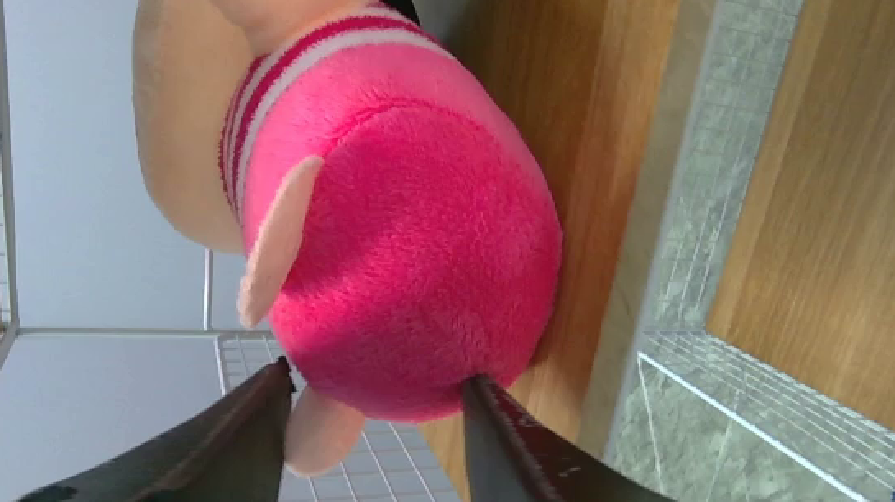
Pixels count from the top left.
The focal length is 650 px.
Q1. How far in the gripper's pointing direction does the pink-hatted doll lie beyond the fingertips? No need to be exact.
A1. The approach depth from the fingertips to the pink-hatted doll is about 1 centimeter.

Q2. What direction, left or right, puts the gripper in line with the wooden board at x=825, y=281?
A2. The side of the gripper that the wooden board at x=825, y=281 is on is the right.

Q3. What's the remaining forward stroke to the wooden board at x=825, y=281? No need to be exact.
A3. Moving straight along its axis, the tool tip reaches the level of the wooden board at x=825, y=281 after 15 centimeters.

